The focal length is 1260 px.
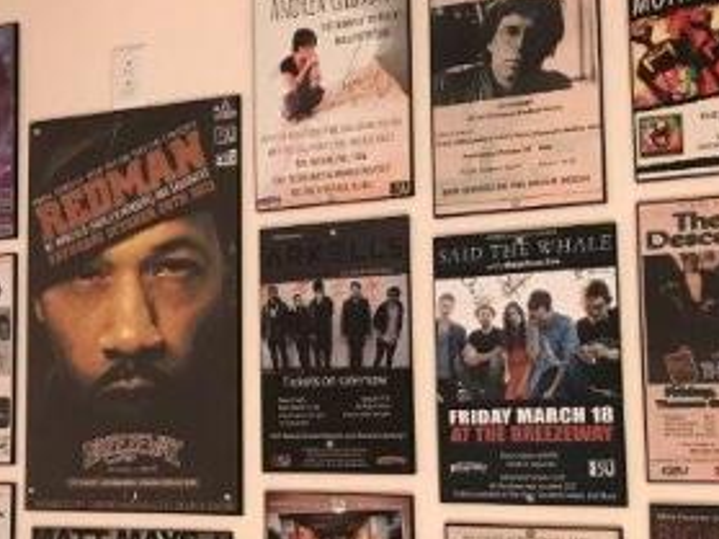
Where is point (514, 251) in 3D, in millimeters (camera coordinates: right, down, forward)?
(280, -32, 2366)

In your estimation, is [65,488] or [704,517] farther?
[65,488]

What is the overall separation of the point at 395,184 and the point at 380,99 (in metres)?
0.17

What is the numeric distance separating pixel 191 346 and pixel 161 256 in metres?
0.21

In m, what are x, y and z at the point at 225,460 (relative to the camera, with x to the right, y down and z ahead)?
(-0.27, 0.38, 2.52)

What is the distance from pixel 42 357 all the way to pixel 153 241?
37cm

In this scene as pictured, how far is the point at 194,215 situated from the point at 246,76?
306 mm

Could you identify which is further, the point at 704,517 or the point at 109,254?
the point at 109,254

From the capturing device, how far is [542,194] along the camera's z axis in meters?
2.35

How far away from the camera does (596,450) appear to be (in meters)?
2.27

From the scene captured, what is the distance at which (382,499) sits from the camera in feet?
7.86

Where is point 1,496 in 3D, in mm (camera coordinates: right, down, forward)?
(-785, 498, 2697)

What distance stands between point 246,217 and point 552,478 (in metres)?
0.80

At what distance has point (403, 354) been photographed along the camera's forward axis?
242 cm

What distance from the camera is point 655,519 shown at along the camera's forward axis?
87.4 inches

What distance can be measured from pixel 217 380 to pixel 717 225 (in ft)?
3.26

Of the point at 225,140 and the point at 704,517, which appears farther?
the point at 225,140

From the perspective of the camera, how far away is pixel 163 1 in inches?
106

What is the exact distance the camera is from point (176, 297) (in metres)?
2.60

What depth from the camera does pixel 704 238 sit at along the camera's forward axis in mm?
2244

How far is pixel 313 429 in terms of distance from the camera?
96.7 inches
